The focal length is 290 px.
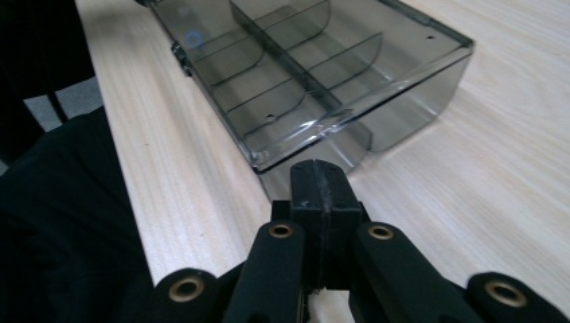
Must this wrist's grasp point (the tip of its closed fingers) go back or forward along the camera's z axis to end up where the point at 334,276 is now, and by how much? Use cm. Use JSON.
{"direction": "back", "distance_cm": 3.6}

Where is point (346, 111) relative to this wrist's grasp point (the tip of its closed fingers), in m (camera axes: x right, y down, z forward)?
(0.022, -0.032, 0.033)

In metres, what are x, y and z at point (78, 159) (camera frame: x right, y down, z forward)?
(-0.210, -0.002, 0.296)

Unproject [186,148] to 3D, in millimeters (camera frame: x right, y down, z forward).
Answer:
(-66, -8, 195)

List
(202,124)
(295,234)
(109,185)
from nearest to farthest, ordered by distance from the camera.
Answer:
(295,234) < (202,124) < (109,185)

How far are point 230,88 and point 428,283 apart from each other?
0.196 meters

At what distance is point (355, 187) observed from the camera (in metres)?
0.161

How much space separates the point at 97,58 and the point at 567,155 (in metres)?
0.359

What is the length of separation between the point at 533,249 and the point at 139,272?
0.269 m

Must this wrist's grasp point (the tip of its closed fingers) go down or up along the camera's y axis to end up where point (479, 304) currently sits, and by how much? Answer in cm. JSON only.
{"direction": "down", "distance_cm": 1.9}

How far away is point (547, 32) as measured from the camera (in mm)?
205

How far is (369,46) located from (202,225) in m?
0.178

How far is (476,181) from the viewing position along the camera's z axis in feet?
0.500

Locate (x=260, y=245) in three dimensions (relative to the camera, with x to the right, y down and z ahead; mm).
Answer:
(-5, 19, 65)

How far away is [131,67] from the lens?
10.09 inches

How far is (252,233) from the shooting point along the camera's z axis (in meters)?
0.154

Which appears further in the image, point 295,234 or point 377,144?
point 377,144

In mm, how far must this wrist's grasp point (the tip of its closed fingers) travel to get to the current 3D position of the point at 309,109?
93

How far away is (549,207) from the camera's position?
0.140 m

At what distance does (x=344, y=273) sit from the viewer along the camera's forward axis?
0.076 metres

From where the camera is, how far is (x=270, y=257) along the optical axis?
6.1 cm

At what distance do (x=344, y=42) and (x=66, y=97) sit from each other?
55.23 inches

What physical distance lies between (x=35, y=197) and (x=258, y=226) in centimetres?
24.3

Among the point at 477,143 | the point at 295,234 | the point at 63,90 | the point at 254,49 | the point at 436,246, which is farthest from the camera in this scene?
the point at 63,90

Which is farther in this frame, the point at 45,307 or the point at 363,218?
the point at 45,307

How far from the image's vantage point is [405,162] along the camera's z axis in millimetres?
165

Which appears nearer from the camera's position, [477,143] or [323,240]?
[323,240]
